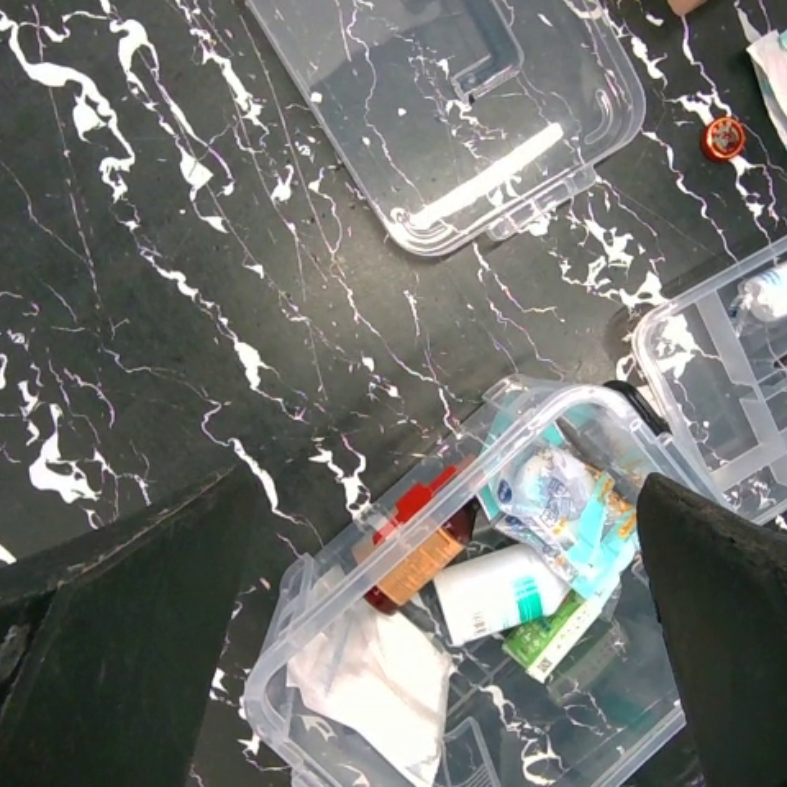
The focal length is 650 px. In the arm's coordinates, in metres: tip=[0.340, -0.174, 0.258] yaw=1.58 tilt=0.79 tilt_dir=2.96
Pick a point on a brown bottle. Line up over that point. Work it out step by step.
Brown bottle: at (427, 561)
Going straight down, the gripper lands at: (373, 390)
Offset right in the picture ≈ 0.026 m
Offset up in the picture ≈ -0.091 m
Picture right, in the arm's axes = (cos(yaw), sin(yaw)) = (cos(1.58), sin(1.58)) = (-0.009, 1.000)
Picture up, in the arm's axes = (-sin(yaw), cos(yaw)) = (-1.000, -0.009)
Move = offset right * picture right + offset up * picture up = 0.026 * (-0.009, 1.000) + (-0.091) * (-1.000, -0.009) = (0.091, 0.027) m
Target = tip + move = (0.340, -0.174) + (0.091, 0.027) = (0.431, -0.147) m
Length of the move = sqrt(0.091^2 + 0.027^2) = 0.095 m
Lined up to begin with (within 0.02 m)? 0.095 >= 0.02, so no
